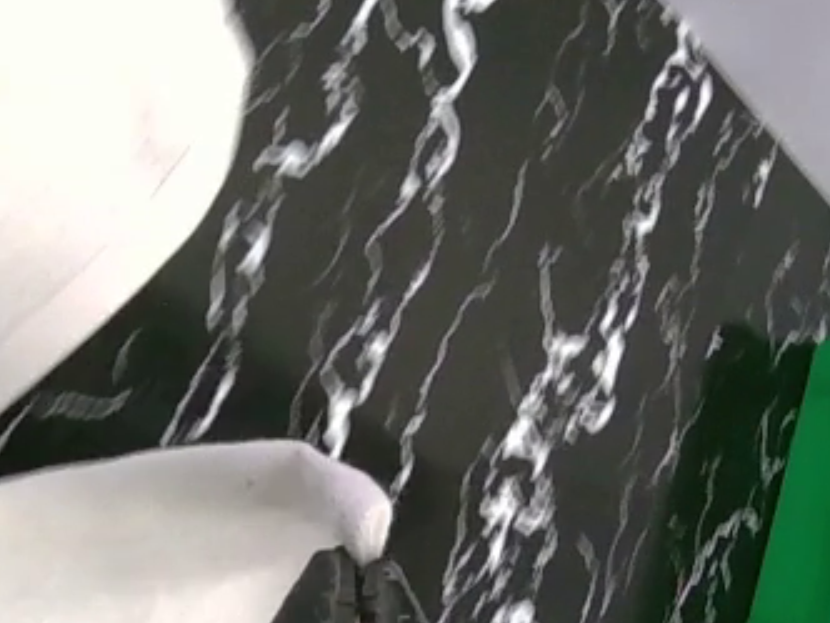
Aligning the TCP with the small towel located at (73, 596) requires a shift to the left.
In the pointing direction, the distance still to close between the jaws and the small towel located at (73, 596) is 0.064 m.
